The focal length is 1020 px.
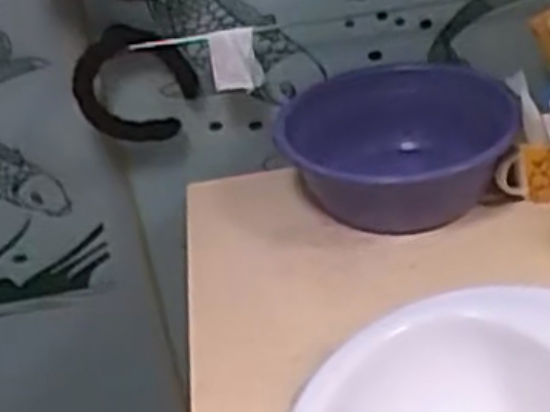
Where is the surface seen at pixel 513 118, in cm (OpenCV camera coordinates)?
(32.2, -11.8, 135.1)

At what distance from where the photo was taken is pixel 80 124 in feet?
4.88

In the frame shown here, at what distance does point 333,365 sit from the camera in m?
1.08

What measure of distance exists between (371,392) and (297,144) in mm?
449

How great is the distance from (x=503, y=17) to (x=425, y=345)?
556mm

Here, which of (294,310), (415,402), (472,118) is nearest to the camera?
(415,402)

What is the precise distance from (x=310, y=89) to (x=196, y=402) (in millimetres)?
500

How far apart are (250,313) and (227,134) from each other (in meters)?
0.34

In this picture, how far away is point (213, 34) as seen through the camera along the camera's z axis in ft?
4.62

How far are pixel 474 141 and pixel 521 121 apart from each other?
0.12 metres

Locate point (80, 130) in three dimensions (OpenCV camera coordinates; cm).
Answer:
(-28.0, -10.9, 150.3)

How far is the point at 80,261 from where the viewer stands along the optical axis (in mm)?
1634

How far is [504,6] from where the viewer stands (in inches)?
55.46

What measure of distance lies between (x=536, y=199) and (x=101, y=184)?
65.0 cm

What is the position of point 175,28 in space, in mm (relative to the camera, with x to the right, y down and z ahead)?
(-135, -243, 1406)

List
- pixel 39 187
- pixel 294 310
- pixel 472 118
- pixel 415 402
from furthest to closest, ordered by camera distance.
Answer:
1. pixel 39 187
2. pixel 472 118
3. pixel 294 310
4. pixel 415 402

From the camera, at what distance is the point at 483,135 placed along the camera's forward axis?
54.52 inches

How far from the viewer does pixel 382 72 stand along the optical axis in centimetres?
141.5

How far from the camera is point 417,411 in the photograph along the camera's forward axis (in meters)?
1.07

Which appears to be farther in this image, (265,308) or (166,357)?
(166,357)

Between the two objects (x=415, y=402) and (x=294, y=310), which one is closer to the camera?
(x=415, y=402)

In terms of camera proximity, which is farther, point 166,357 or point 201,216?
point 166,357

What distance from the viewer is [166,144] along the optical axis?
1488mm
